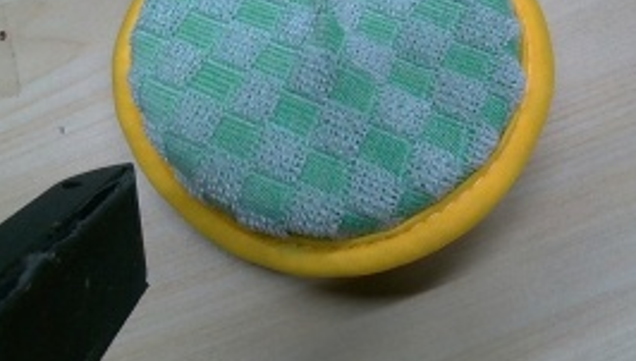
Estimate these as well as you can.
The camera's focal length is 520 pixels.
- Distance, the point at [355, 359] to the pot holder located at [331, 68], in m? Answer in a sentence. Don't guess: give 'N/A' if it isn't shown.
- It's about 0.078 meters.
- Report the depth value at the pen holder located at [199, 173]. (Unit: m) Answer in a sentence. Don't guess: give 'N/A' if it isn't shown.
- N/A
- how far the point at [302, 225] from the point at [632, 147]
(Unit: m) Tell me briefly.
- Approximately 0.101 meters.
